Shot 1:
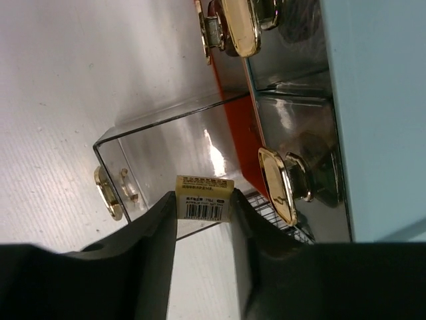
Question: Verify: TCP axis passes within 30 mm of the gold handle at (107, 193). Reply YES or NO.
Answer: NO

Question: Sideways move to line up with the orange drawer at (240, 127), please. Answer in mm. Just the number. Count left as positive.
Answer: -27

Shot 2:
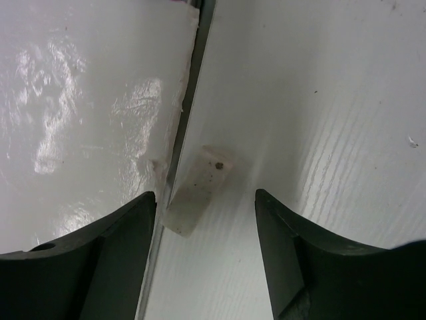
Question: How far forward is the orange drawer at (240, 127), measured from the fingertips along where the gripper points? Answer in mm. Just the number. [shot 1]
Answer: 86

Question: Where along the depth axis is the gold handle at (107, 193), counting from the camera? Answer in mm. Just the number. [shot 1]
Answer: 171

